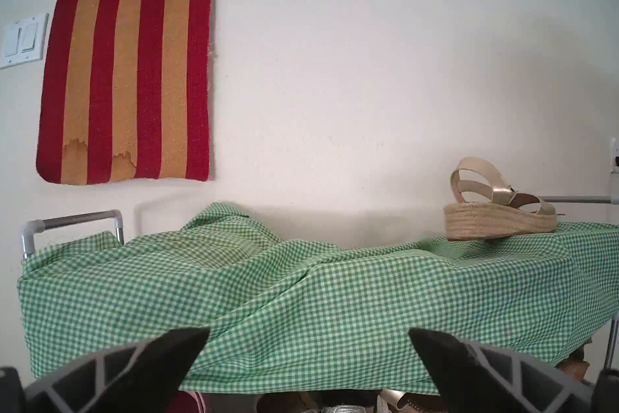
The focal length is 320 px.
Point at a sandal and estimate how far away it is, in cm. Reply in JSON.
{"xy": [499, 218], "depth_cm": 45.6}
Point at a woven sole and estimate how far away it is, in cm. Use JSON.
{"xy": [467, 220], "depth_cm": 44.6}
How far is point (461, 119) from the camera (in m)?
0.694
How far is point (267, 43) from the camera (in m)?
0.614
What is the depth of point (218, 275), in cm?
32.1
